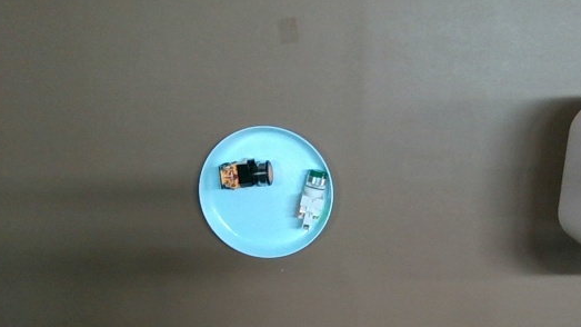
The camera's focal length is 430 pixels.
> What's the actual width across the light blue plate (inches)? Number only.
7.3
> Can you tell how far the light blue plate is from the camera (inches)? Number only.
24.4
